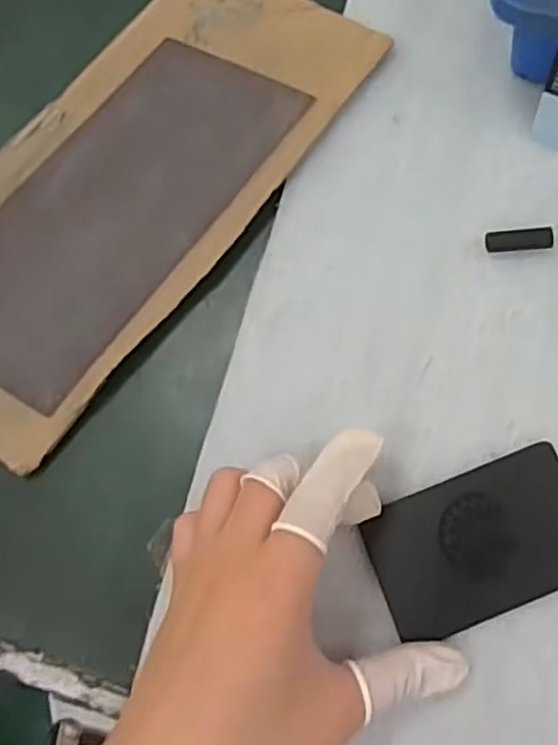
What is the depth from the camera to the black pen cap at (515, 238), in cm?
32.9
